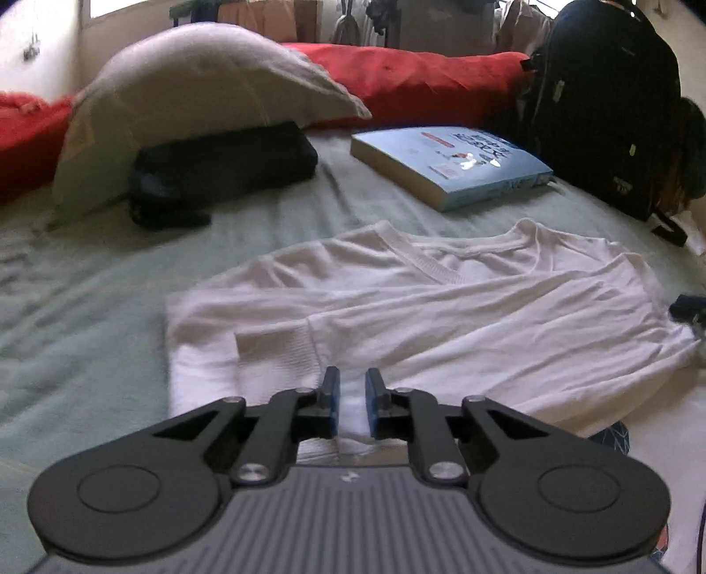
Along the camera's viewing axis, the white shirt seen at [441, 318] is 192 mm out.
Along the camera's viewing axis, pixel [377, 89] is 479 mm out.
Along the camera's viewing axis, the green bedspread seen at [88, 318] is 185 mm out.
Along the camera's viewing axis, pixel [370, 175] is 354 mm out.
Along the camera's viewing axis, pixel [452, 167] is 341 mm out.
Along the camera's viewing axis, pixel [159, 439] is 64 mm out.
